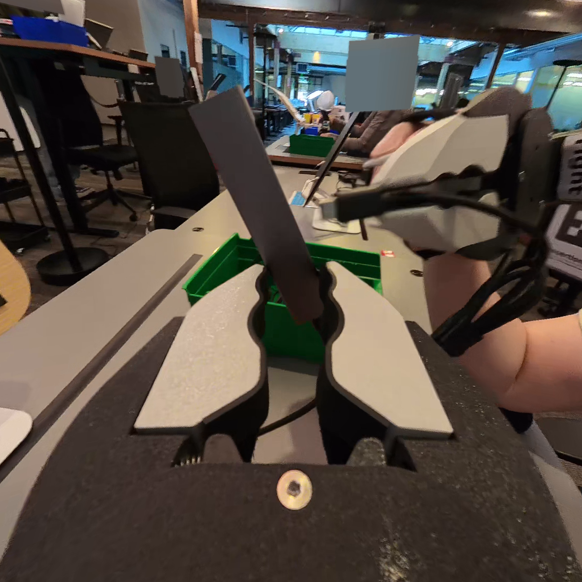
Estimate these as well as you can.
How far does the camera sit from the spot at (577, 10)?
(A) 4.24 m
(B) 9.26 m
(A) 4.24 m
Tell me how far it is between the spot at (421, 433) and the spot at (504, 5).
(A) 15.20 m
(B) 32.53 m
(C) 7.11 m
(C) 7.11 m
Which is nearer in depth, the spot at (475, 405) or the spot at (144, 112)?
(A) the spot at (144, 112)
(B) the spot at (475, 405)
(B) the spot at (475, 405)
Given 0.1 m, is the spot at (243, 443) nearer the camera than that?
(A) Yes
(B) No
(B) No
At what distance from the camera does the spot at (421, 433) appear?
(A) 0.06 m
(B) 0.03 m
(A) 0.06 m
